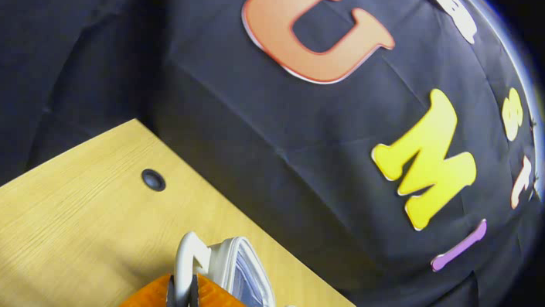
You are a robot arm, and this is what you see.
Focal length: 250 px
[request] Estimate how far pixel [124, 150] lies from the light wooden table at [35, 256] in the physical scene.
[reply] 0.28 m
[request] how far away is pixel [140, 283] from the camera in this shot
[reply] 0.21 m
[request] Determine whether the light wooden table at [35, 256] is positioned farther from the camera than pixel [243, 30]. Yes or no?
[reply] No
[request] How far apart, point to point, are pixel [182, 144] and pixel [161, 190]?
[reply] 0.15 m
[request] Is pixel [368, 233] at less than 1.4 m from the camera? Yes or no?
[reply] Yes
